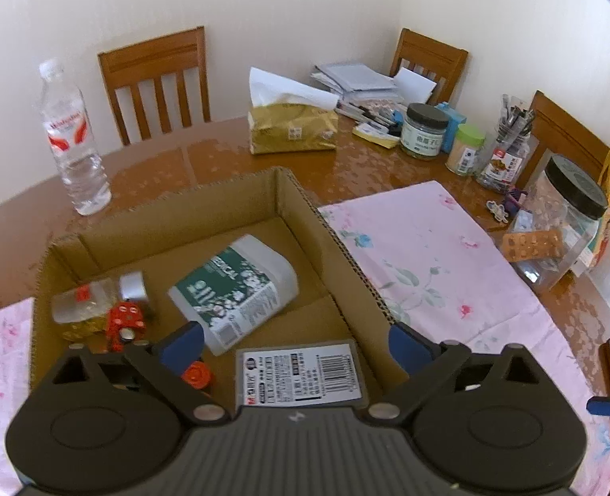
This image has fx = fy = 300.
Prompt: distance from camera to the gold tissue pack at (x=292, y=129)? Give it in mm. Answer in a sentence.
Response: That's 408 mm.

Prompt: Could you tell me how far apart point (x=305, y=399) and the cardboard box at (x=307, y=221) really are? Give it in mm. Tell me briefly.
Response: roughly 146 mm

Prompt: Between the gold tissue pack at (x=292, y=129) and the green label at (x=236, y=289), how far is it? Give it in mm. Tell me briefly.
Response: Estimated: 290 mm.

